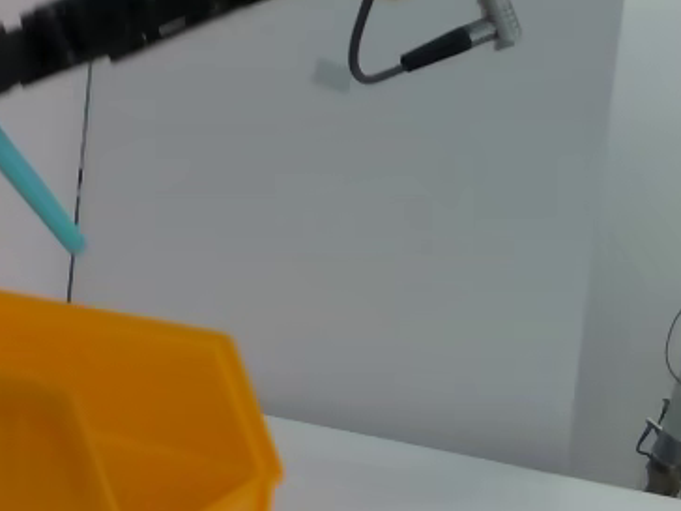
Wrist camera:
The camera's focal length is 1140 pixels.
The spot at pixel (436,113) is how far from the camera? 85.3 centimeters
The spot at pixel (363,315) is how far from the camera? 87.8 centimeters
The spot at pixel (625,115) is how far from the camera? 231.9 centimeters
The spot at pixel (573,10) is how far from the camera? 82.5 centimeters
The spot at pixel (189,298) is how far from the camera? 90.8 centimeters
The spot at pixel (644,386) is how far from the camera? 233.8 centimeters
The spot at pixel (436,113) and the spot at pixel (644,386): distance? 161.7 centimeters
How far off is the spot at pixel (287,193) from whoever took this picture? 88.3 centimeters
